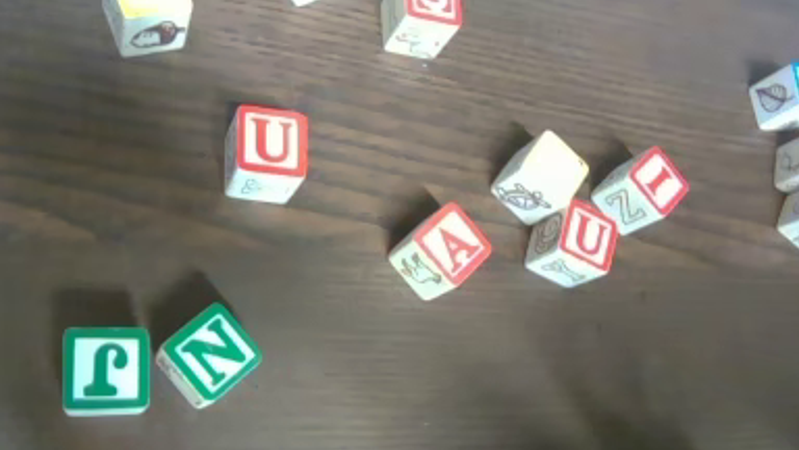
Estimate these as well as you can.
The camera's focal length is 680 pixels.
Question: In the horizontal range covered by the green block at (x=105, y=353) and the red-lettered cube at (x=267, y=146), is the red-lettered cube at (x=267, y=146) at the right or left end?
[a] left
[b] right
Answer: b

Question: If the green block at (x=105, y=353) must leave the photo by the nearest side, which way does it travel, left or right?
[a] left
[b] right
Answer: a

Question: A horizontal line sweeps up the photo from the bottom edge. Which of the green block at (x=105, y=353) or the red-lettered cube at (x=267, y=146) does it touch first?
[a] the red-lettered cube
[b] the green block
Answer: b

